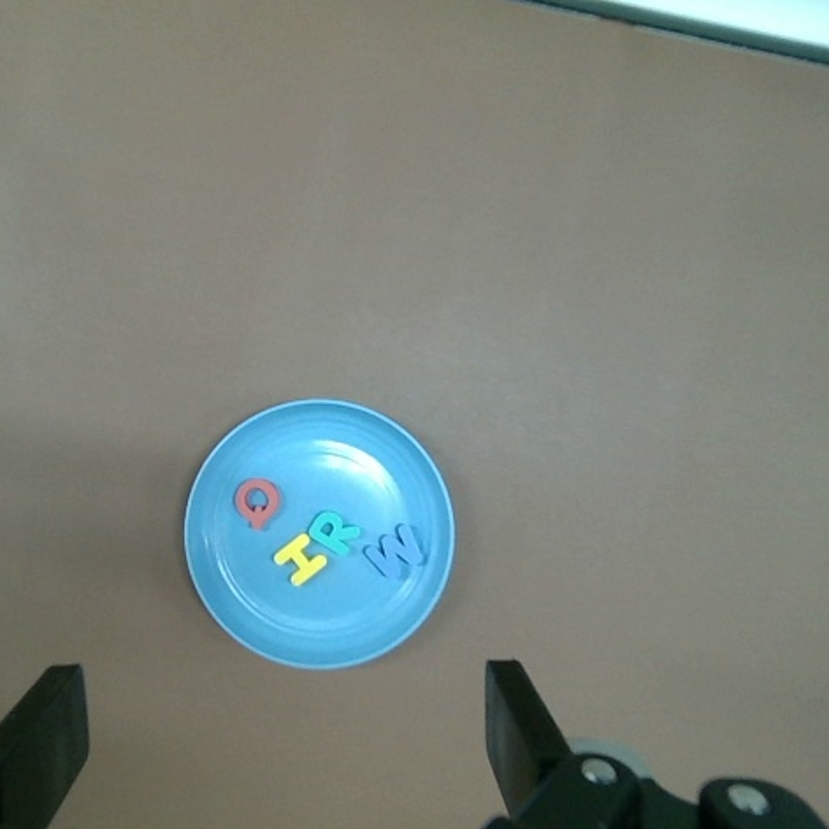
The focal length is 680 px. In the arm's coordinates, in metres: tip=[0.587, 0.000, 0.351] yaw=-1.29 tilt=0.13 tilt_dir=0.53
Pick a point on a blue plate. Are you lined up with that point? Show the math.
Blue plate: at (318, 522)
Where the gripper would land: (329, 507)
Offset right in the image ≈ -0.008 m
Offset up in the image ≈ -0.011 m
Image right, in the arm's axes = (cos(yaw), sin(yaw)) = (cos(-1.29), sin(-1.29)) = (0.277, -0.961)
Image up, in the arm's axes = (-sin(yaw), cos(yaw)) = (0.961, 0.277)
Move = offset right × image right + offset up × image up = -0.008 × (0.277, -0.961) + (-0.011) × (0.961, 0.277) = (-0.013, 0.005) m
New position = tip + move = (0.587, 0.000) + (-0.013, 0.005) = (0.574, 0.005) m
Distance to move = √((-0.013)² + 0.005²) = 0.014 m
Lined up (within 0.02 m)? 0.014 < 0.02, so yes
